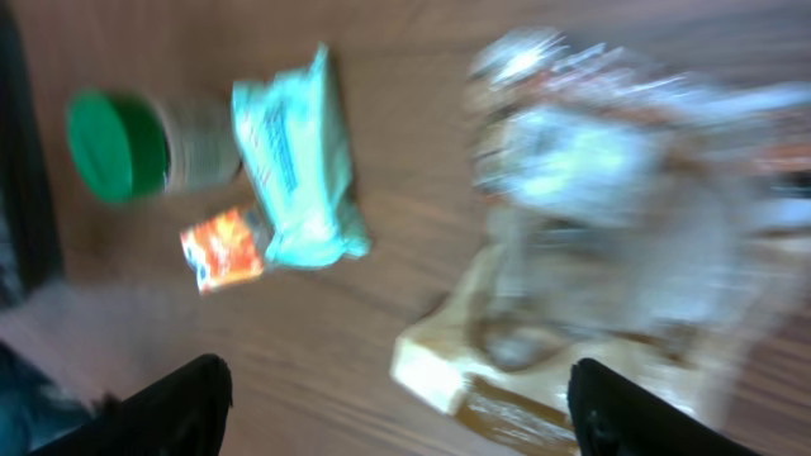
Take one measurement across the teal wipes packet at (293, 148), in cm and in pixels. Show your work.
Physical size ≈ 13.2 cm
Endpoints: (278, 73), (319, 268)
Apparent size = √((319 - 278)² + (268 - 73)²) = 199 px
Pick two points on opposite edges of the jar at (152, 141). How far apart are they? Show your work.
Physical size ≈ 5.7 cm
Endpoints: (145, 96), (161, 191)
Apparent size = √((161 - 145)² + (191 - 96)²) = 96 px
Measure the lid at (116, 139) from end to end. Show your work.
Physical size ≈ 6.1 cm
Endpoints: (106, 93), (130, 198)
Apparent size = √((130 - 106)² + (198 - 93)²) = 108 px
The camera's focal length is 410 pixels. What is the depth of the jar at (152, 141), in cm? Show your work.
Distance from the camera = focal length · physical size / apparent size = 410 · 5.7 / 96 = 24.3 cm
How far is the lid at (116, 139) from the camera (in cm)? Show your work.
Distance from the camera = focal length · physical size / apparent size = 410 · 6.1 / 108 = 23.2 cm
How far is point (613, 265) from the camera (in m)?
0.201
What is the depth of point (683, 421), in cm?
6.4
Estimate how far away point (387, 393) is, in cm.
29.4
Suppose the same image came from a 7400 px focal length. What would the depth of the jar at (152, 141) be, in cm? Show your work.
Distance from the camera = focal length · physical size / apparent size = 7400 · 5.7 / 96 = 439.4 cm
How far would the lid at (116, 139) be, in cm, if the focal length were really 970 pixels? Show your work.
Distance from the camera = focal length · physical size / apparent size = 970 · 6.1 / 108 = 54.8 cm
